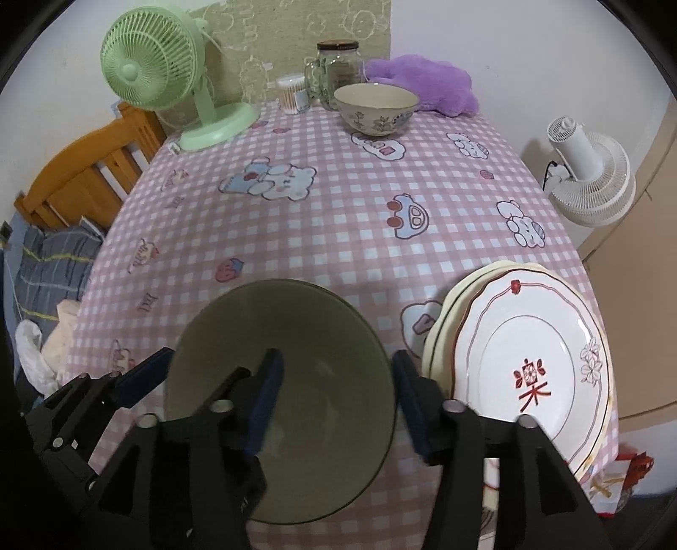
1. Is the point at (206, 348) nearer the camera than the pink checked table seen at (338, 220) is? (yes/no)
Yes
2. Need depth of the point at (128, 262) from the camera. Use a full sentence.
From where the picture was taken, the point at (128, 262) is about 27 centimeters away.
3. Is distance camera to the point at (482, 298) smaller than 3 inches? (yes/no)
No
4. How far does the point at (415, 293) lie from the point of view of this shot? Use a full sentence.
The estimated depth of the point at (415, 293) from the camera is 23 centimeters.
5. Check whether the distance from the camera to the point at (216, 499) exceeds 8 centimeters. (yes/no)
No
